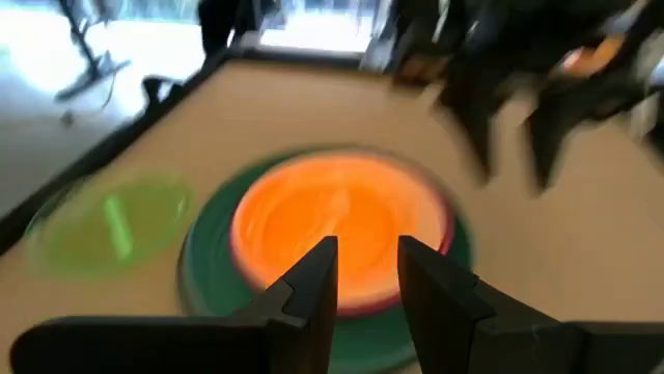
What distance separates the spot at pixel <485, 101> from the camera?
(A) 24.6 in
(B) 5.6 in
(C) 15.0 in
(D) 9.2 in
(D) 9.2 in
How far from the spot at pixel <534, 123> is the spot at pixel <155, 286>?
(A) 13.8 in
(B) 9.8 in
(A) 13.8 in
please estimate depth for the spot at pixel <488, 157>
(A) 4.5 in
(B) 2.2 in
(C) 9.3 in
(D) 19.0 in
(C) 9.3 in
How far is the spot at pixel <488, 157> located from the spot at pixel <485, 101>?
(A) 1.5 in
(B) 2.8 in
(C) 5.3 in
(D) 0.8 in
(A) 1.5 in
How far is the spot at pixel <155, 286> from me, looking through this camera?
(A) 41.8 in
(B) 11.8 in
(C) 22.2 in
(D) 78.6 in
(B) 11.8 in
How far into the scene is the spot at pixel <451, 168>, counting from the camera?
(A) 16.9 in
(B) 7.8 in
(A) 16.9 in
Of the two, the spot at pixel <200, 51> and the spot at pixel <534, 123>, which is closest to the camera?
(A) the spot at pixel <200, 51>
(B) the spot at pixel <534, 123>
(B) the spot at pixel <534, 123>
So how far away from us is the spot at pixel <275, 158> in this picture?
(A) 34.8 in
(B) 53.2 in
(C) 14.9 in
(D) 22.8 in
(C) 14.9 in
